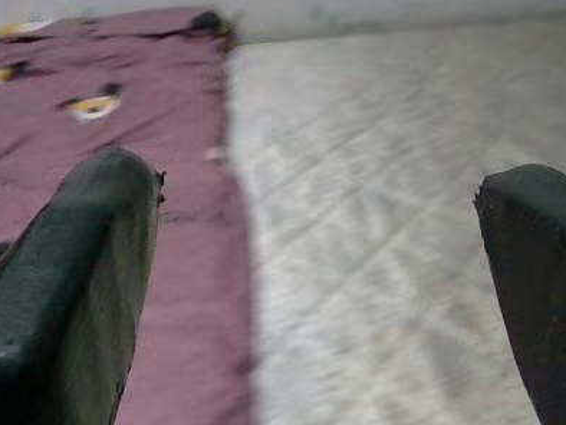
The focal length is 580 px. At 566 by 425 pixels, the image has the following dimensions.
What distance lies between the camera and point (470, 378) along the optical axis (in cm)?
56.9

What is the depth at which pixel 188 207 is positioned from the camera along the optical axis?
776mm

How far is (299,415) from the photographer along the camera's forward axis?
1.798 ft

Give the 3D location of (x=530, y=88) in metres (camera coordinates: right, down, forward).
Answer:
(0.458, -0.230, 1.075)

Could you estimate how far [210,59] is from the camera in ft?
3.853

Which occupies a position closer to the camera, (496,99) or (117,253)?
(117,253)

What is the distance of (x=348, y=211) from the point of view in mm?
791

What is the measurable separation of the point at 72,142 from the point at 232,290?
0.450 meters

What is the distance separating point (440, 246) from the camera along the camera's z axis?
72.4 centimetres

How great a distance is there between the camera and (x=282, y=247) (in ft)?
2.430

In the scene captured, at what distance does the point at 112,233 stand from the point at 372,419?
50.8cm

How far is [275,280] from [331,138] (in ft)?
1.116

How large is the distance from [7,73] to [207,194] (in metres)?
0.641

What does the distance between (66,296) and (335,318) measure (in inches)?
23.31

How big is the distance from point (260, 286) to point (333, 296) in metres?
0.085

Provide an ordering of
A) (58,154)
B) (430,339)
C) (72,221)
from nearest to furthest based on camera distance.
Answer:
(72,221), (430,339), (58,154)

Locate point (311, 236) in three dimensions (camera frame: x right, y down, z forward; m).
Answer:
(0.035, 0.029, 0.753)

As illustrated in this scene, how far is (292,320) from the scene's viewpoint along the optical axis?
2.099 ft

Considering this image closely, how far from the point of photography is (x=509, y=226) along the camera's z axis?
9.4 cm

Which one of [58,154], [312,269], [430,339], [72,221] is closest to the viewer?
[72,221]

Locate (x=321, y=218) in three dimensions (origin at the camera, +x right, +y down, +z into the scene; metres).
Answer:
(0.050, 0.008, 0.783)

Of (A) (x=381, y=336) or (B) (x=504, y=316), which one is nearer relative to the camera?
(B) (x=504, y=316)

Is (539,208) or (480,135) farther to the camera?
(480,135)
